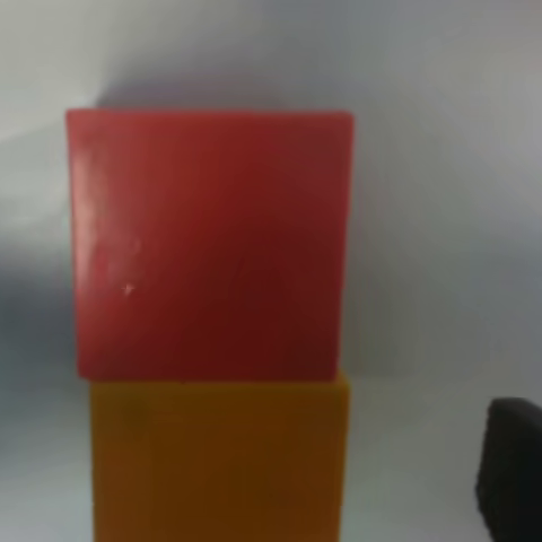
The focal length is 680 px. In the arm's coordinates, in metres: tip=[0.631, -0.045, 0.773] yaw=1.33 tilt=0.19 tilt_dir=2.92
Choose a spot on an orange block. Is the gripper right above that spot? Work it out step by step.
Orange block: at (217, 457)
Going straight down, the gripper lands at: (204, 449)
Offset right in the image ≈ 0.001 m
Offset up in the image ≈ 0.008 m
Image right, in the arm's axes = (cos(yaw), sin(yaw)) = (cos(1.33), sin(1.33)) = (0.238, 0.971)
Image up, in the arm's axes = (-sin(yaw), cos(yaw)) = (-0.971, 0.238)
Move = offset right × image right + offset up × image up = 0.001 × (0.238, 0.971) + 0.008 × (-0.971, 0.238) = (-0.008, 0.003) m
Goal = tip + move = (0.631, -0.045) + (-0.008, 0.003) = (0.623, -0.042) m
Distance to move = √((-0.008)² + 0.003²) = 0.009 m
Lined up (within 0.02 m)? 0.009 < 0.02, so yes
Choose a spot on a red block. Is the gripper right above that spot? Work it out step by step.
Red block: at (209, 242)
Going straight down, the gripper lands at: (204, 449)
Offset right in the image ≈ 0.000 m
Offset up in the image ≈ 0.040 m
Image right, in the arm's axes = (cos(yaw), sin(yaw)) = (cos(1.33), sin(1.33)) = (0.238, 0.971)
Image up, in the arm's axes = (-sin(yaw), cos(yaw)) = (-0.971, 0.238)
Move = offset right × image right + offset up × image up = 0.000 × (0.238, 0.971) + 0.040 × (-0.971, 0.238) = (-0.039, 0.010) m
Goal = tip + move = (0.631, -0.045) + (-0.039, 0.010) = (0.592, -0.035) m
Distance to move = √((-0.039)² + 0.010²) = 0.040 m
Lined up (within 0.02 m)? 0.040 ≥ 0.02, so no
